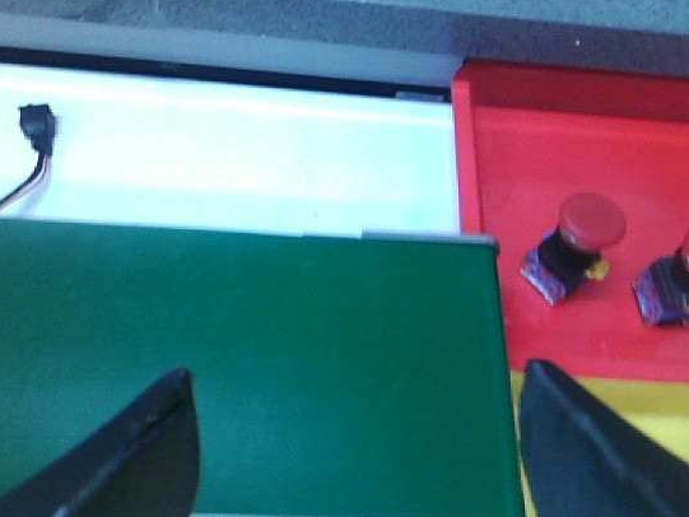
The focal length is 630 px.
> Depth-wise, which is further back, pixel column 513, row 352 or pixel column 205, row 368?
Pixel column 513, row 352
> Depth-wise, which is further back, pixel column 362, row 507 or pixel column 227, row 242?
Pixel column 227, row 242
> Depth-wise, which is further back, pixel column 334, row 117 or pixel column 139, row 419?
Pixel column 334, row 117
> What's the distance between pixel column 227, row 242 and pixel column 513, row 352?
175 mm
